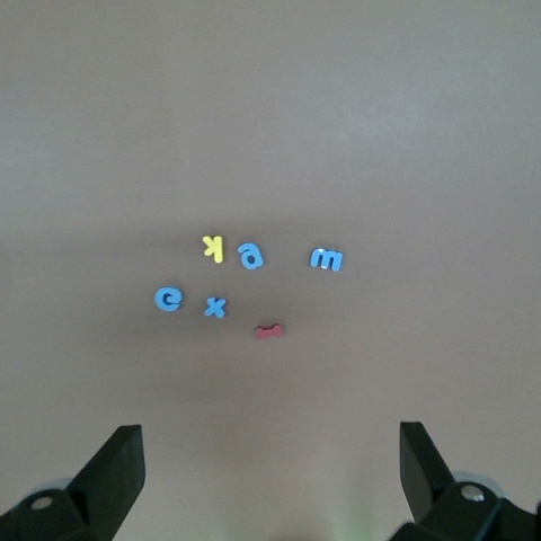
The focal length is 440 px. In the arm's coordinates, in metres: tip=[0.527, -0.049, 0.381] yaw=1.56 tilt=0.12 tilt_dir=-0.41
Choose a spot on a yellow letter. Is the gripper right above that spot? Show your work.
Yellow letter: at (213, 242)
Going straight down, the gripper lands at: (302, 250)
Error right in the picture ~ -0.108 m
Error up in the picture ~ 0.012 m
Picture right, in the arm's axes = (cos(yaw), sin(yaw)) = (cos(1.56), sin(1.56)) = (0.011, 1.000)
Picture up, in the arm's axes = (-sin(yaw), cos(yaw)) = (-1.000, 0.011)
Move = error right * picture right + error up * picture up = -0.108 * (0.011, 1.000) + 0.012 * (-1.000, 0.011) = (-0.013, -0.108) m
Goal = tip + move = (0.527, -0.049) + (-0.013, -0.108) = (0.514, -0.157) m
Length of the move = sqrt((-0.013)**2 + (-0.108)**2) = 0.109 m
Lined up (within 0.02 m)? 0.109 >= 0.02, so no
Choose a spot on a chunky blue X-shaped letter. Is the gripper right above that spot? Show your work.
Chunky blue X-shaped letter: at (215, 304)
Going straight down, the gripper lands at: (302, 250)
Error right in the picture ~ -0.110 m
Error up in the picture ~ -0.068 m
Picture right, in the arm's axes = (cos(yaw), sin(yaw)) = (cos(1.56), sin(1.56)) = (0.011, 1.000)
Picture up, in the arm's axes = (-sin(yaw), cos(yaw)) = (-1.000, 0.011)
Move = error right * picture right + error up * picture up = -0.110 * (0.011, 1.000) + (-0.068) * (-1.000, 0.011) = (0.067, -0.111) m
Goal = tip + move = (0.527, -0.049) + (0.067, -0.111) = (0.594, -0.160) m
Length of the move = sqrt(0.067**2 + (-0.111)**2) = 0.130 m
Lined up (within 0.02 m)? 0.130 >= 0.02, so no
